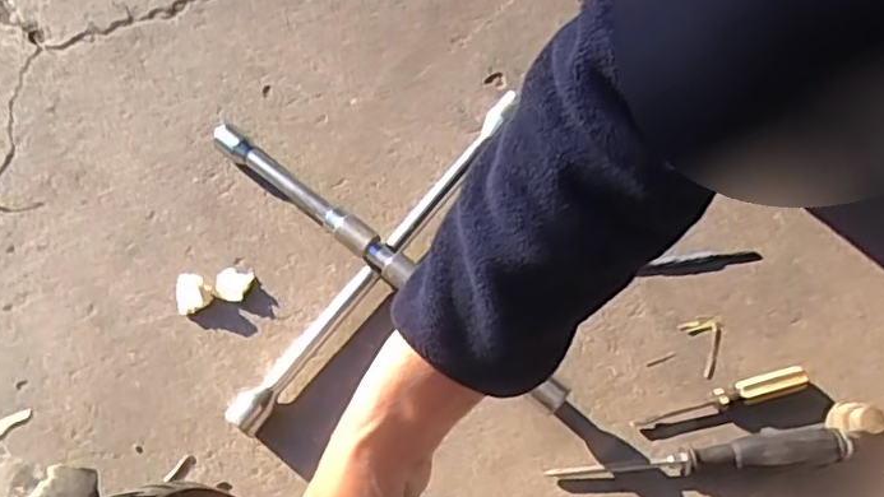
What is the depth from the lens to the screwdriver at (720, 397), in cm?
52.8
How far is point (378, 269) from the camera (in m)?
0.532
